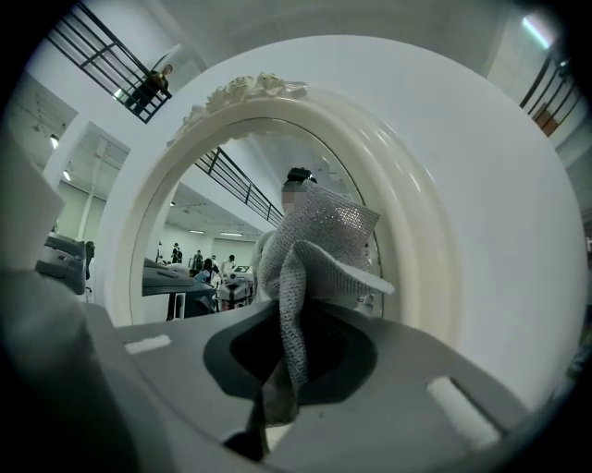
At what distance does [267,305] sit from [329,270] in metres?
0.048

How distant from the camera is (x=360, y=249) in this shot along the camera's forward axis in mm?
101

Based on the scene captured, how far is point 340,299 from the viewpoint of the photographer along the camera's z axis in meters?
0.090

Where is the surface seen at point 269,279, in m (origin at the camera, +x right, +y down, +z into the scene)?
(-0.020, 0.035, 0.100)

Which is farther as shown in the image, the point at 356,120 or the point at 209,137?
the point at 209,137

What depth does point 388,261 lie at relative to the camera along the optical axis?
0.250 ft

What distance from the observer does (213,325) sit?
0.184ft

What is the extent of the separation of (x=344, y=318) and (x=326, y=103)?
18.8 cm

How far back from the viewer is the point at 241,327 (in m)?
0.060

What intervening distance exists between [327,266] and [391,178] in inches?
2.82

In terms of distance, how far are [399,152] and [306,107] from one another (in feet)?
0.352

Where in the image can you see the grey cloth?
(314, 241)

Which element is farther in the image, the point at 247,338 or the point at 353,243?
the point at 353,243

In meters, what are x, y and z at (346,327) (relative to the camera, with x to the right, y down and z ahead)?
(0.026, 0.050, 0.063)

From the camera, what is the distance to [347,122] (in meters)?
0.099

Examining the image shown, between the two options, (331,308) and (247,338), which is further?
(331,308)

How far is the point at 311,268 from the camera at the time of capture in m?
0.092

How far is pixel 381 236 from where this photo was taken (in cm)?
9.3
